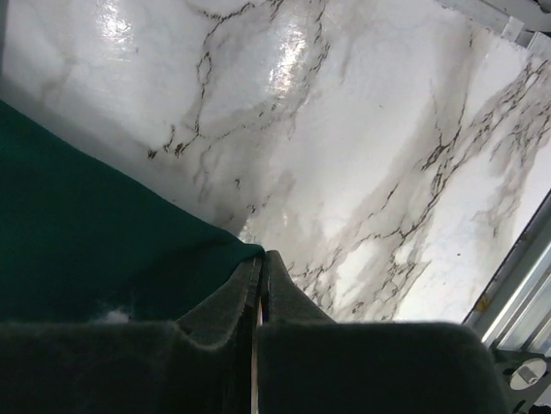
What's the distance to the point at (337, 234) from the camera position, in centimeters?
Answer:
approx. 18.0 centimeters
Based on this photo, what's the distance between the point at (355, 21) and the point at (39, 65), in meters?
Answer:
approx. 0.109 meters
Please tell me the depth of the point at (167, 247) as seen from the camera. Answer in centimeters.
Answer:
approx. 15.1 centimeters
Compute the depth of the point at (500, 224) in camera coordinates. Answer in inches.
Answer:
approx. 8.0 inches
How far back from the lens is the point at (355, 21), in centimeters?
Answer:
approx. 13.8 centimeters
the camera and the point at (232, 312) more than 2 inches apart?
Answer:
yes
